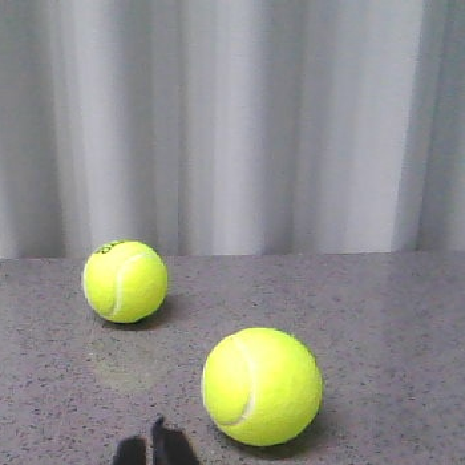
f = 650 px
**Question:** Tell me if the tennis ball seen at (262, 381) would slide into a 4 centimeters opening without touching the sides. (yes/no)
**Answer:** No

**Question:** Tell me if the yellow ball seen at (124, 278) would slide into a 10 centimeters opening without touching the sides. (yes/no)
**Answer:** Yes

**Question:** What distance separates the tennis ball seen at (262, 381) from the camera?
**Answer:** Somewhere near 35.1 centimeters.

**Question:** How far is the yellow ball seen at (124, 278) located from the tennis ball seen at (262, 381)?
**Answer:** It comes to 18.0 centimeters.

